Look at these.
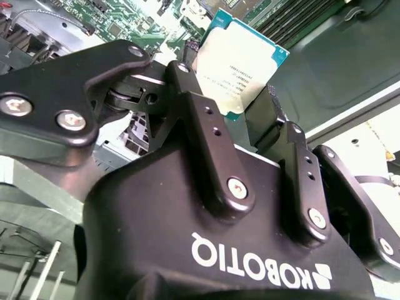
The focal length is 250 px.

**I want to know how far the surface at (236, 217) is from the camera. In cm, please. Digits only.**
6.0

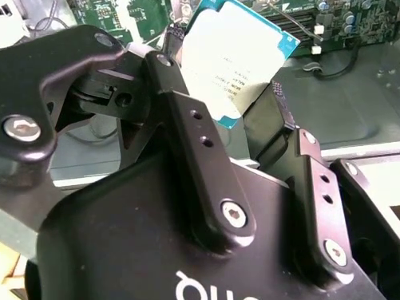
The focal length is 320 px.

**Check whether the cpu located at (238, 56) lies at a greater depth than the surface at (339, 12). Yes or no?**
No

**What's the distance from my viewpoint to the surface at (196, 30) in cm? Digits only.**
12.6

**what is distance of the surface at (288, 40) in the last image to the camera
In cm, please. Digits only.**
13.5

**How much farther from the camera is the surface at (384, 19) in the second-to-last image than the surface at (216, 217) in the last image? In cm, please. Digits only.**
16.5

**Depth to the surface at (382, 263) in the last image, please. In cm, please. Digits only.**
8.9

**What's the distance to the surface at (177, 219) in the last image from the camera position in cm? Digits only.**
6.2

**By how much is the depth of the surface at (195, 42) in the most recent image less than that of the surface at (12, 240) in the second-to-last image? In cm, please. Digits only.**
261.2

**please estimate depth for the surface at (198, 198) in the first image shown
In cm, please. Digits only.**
6.3

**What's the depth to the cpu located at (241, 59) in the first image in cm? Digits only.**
13.6

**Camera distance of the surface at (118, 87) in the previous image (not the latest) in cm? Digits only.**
9.6

